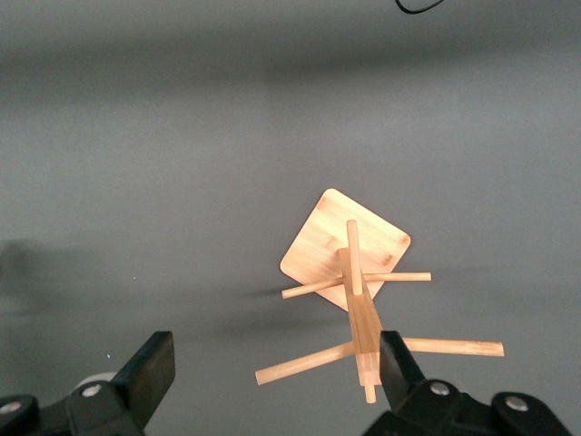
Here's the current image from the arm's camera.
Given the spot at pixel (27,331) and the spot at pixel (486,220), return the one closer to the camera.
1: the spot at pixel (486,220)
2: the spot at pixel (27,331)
1
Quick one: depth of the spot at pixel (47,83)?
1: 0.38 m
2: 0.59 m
2
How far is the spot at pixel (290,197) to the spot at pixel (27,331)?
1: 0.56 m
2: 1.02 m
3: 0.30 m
1
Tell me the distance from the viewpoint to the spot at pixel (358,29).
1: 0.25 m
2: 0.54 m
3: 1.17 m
2
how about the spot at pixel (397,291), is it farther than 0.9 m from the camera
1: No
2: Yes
1
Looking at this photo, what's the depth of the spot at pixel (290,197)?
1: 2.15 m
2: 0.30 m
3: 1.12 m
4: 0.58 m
4
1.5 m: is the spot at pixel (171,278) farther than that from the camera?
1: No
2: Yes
1
